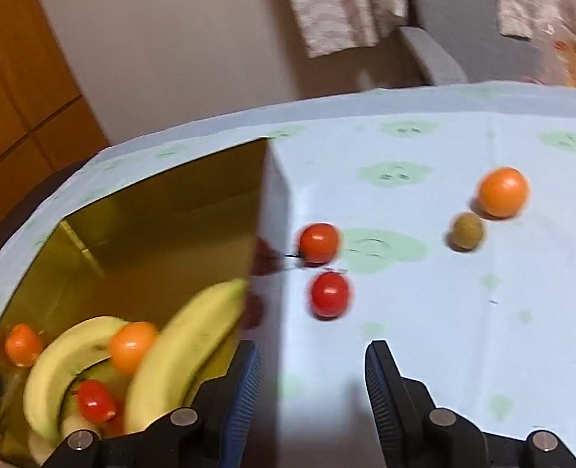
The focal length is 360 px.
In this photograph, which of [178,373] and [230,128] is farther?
[230,128]

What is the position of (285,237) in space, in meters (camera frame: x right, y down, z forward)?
(-0.002, 0.002, 0.263)

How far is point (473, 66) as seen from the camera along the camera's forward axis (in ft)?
2.642

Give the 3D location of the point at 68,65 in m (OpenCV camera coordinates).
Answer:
(-1.083, -0.835, 1.345)

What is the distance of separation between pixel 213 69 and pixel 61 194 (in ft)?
2.856

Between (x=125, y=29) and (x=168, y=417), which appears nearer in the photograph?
(x=168, y=417)

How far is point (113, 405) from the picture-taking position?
19.0 centimetres

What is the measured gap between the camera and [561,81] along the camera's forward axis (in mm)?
468

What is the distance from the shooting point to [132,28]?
1210 millimetres

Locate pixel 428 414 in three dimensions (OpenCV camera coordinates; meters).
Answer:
(0.035, 0.045, 0.076)

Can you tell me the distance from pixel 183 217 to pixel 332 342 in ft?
0.738

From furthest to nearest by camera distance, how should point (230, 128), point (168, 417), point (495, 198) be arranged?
point (230, 128) → point (495, 198) → point (168, 417)

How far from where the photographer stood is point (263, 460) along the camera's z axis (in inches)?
5.85

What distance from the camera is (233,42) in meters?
1.209

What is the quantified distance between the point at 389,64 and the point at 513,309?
1220 millimetres

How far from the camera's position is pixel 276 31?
1.155 metres

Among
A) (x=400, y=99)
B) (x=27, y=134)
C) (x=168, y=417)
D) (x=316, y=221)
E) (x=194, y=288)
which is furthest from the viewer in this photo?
(x=27, y=134)

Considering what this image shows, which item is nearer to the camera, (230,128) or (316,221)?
(316,221)

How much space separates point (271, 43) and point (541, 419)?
135.4 cm

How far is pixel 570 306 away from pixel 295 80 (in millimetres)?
1300

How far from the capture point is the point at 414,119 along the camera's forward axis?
1.249 feet

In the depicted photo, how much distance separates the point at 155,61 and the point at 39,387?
1448mm

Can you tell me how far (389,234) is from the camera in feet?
0.821
